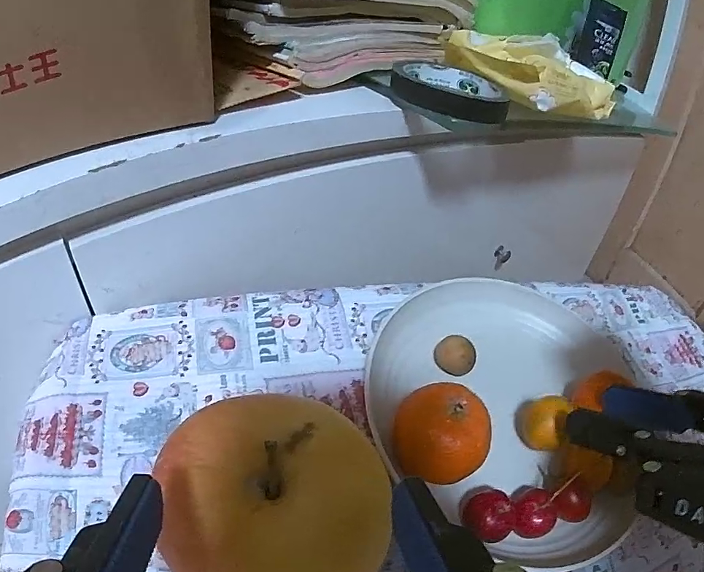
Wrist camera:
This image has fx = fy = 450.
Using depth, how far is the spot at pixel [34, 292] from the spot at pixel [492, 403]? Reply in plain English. From the spot at pixel [34, 292] to the spot at pixel [492, 403] it is 11.5 inches.
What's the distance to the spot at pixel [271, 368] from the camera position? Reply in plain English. In camera coordinates, the spot at pixel [271, 368] has a depth of 10.0 inches.
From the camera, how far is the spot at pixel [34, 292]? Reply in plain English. In camera coordinates, the spot at pixel [34, 292] has a depth of 8.9 inches.
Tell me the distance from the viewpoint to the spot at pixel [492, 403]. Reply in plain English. The photo places the spot at pixel [492, 403] at a depth of 10.1 inches.
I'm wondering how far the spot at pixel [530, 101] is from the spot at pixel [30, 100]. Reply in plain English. The spot at pixel [30, 100] and the spot at pixel [530, 101] are 13.4 inches apart.
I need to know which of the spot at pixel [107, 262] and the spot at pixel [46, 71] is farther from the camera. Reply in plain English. Between the spot at pixel [46, 71] and the spot at pixel [107, 262], the one that lies farther from the camera is the spot at pixel [107, 262].
